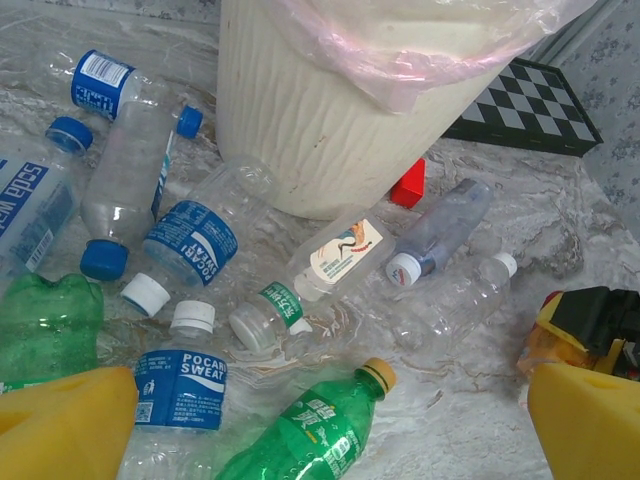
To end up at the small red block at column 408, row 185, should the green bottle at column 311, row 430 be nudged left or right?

right

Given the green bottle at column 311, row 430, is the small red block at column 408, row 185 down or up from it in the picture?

up

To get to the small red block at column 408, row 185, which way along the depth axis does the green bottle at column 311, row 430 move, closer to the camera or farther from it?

farther

